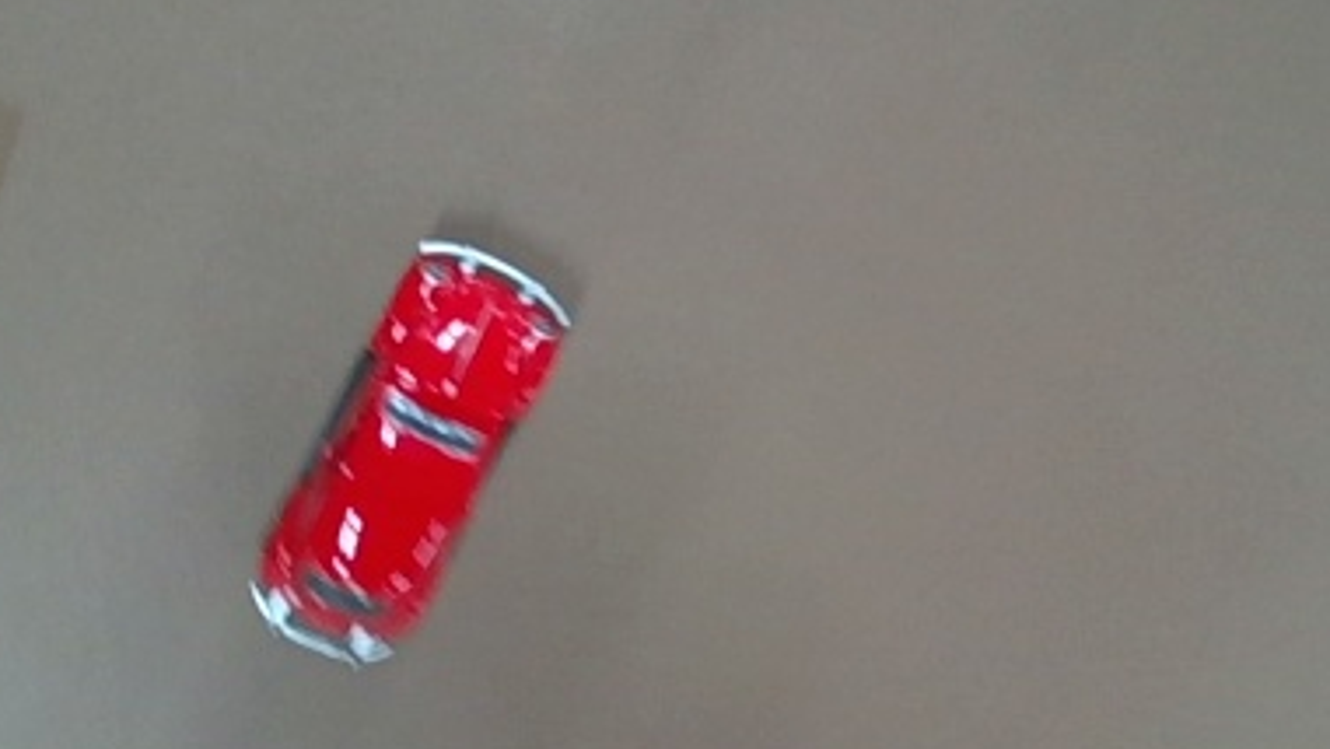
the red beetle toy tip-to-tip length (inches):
4.6
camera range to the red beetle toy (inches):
13.6
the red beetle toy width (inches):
1.7
